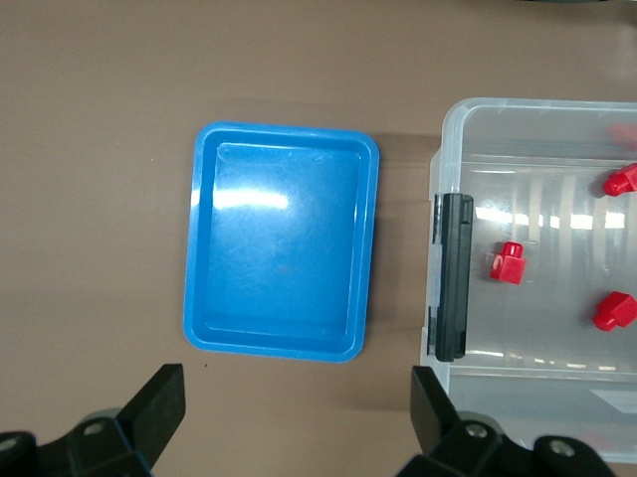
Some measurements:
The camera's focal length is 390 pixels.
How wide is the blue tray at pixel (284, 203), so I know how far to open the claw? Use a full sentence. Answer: For the blue tray at pixel (284, 203), the width is 264 mm.
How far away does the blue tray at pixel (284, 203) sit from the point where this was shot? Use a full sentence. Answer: From the viewpoint of this photo, the blue tray at pixel (284, 203) is 577 mm away.
